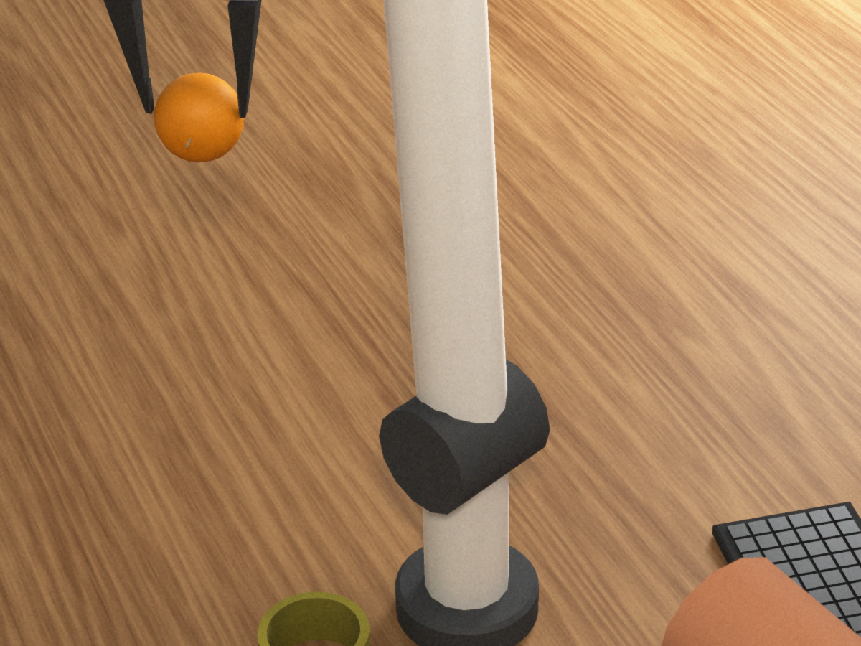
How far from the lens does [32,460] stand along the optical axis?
6.009ft

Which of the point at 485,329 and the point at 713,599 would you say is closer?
the point at 713,599

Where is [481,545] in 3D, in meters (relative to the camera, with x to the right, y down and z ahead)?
(0.041, 0.180, 1.566)

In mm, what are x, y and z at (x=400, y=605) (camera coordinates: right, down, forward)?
(-26, 236, 1620)

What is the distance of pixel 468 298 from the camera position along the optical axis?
1.431m

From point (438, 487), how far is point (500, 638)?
16.7 centimetres

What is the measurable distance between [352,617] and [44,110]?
102.4 centimetres

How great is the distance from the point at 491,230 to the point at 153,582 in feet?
1.618

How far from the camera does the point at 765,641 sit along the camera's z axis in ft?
2.563

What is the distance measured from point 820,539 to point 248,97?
62.7cm

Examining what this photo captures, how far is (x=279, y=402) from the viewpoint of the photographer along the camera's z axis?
6.221 feet

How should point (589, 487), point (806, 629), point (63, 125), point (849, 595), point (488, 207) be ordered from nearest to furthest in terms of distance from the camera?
point (806, 629)
point (488, 207)
point (849, 595)
point (589, 487)
point (63, 125)

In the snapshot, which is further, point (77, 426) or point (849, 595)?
point (77, 426)

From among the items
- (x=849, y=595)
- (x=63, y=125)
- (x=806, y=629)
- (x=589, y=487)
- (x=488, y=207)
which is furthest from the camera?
(x=63, y=125)

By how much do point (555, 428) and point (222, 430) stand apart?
32.0 cm

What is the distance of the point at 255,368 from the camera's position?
1.942 meters

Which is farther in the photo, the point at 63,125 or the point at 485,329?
the point at 63,125

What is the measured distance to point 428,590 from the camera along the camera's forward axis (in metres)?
1.622

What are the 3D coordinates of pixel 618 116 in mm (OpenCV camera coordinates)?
(228, -249, 2339)

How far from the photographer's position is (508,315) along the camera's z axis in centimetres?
200.7

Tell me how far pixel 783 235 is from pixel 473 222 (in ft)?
2.632

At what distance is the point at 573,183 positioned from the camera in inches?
87.27

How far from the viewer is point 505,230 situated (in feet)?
7.020
